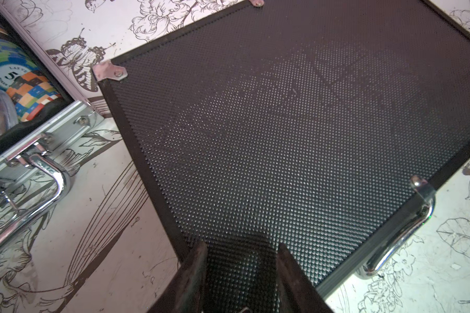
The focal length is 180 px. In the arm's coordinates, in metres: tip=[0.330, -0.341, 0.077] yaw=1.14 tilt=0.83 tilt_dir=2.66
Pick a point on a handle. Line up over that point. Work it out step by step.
Handle: at (35, 210)
Where the gripper would land: (242, 251)
Gap right in the picture ≈ -0.174 m
Gap up in the picture ≈ 0.024 m
Picture right, in the arm's axes = (cos(yaw), sin(yaw)) = (cos(1.14), sin(1.14)) = (0.418, 0.909)
Picture up, in the arm's axes = (-sin(yaw), cos(yaw)) = (-0.909, 0.418)
Move = gap right × picture right + gap up × picture up = -0.174 × (0.418, 0.909) + 0.024 × (-0.909, 0.418) = (-0.095, -0.148) m
Goal = tip + move = (0.330, -0.341) + (-0.095, -0.148) = (0.235, -0.489) m
Distance to move = √((-0.095)² + (-0.148)²) = 0.176 m
Lined up before the move (within 0.02 m)? 0.176 ≥ 0.02, so no
